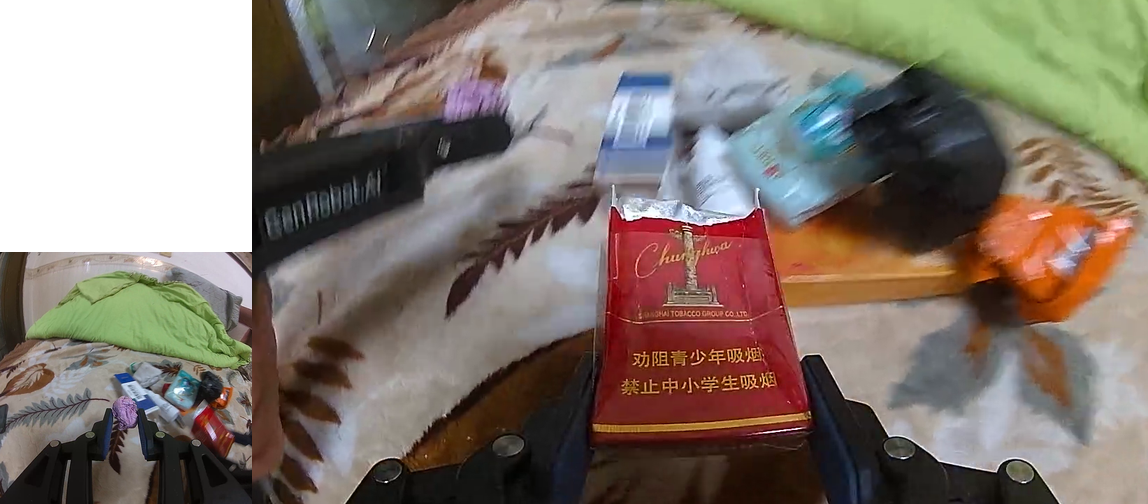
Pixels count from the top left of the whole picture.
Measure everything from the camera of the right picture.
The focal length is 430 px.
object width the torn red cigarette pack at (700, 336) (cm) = 5.2
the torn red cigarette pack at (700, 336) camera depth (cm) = 11.1
